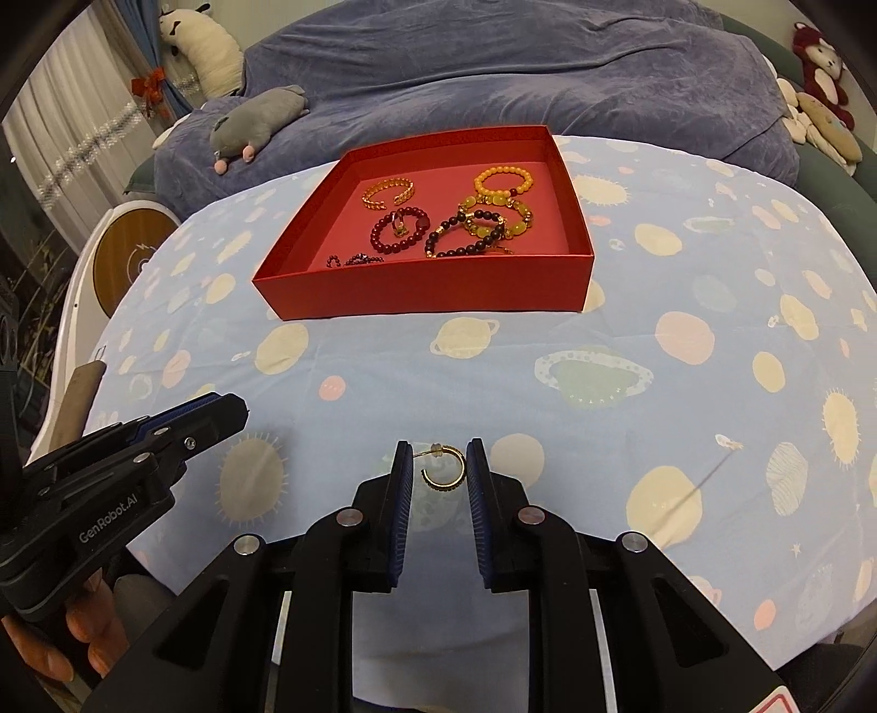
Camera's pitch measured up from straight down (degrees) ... 36°
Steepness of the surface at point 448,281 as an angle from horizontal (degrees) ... 90°
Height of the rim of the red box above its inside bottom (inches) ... 1.8 inches
